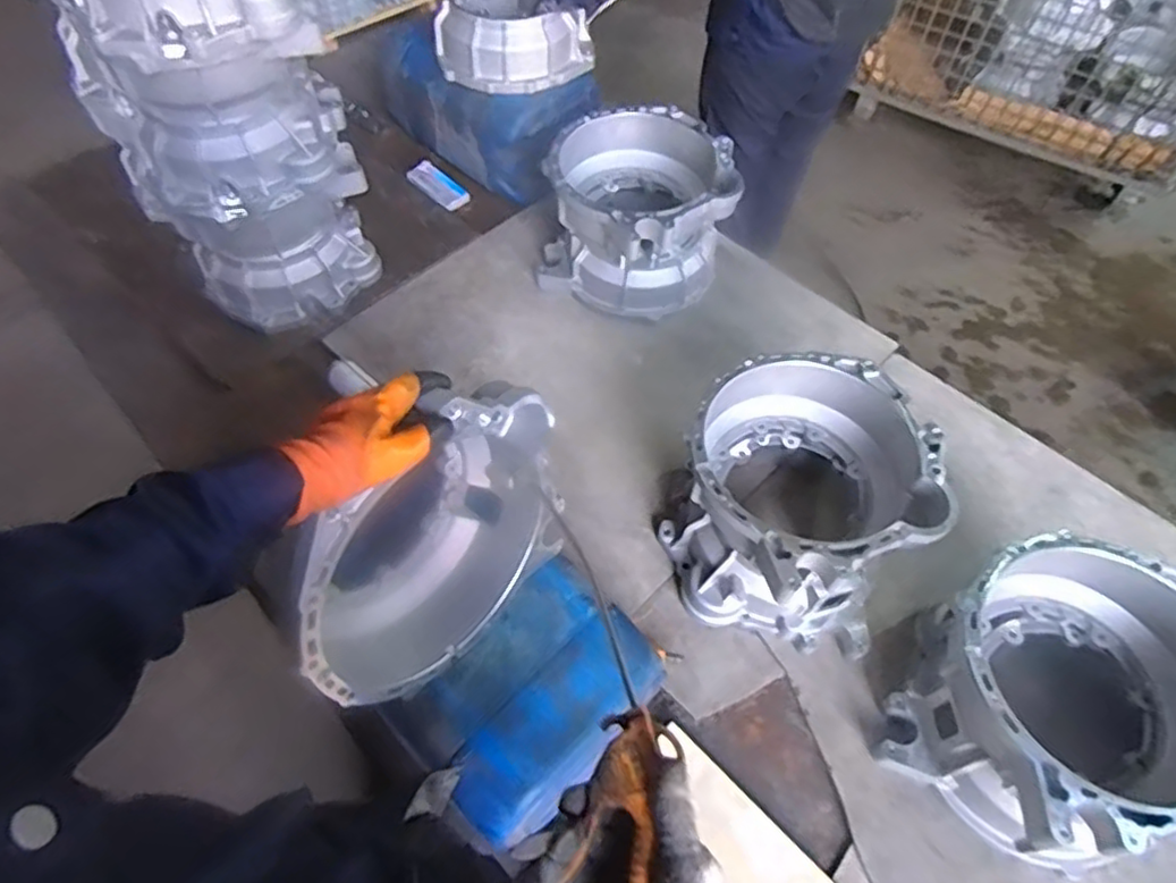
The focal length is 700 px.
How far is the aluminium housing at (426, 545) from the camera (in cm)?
71.5
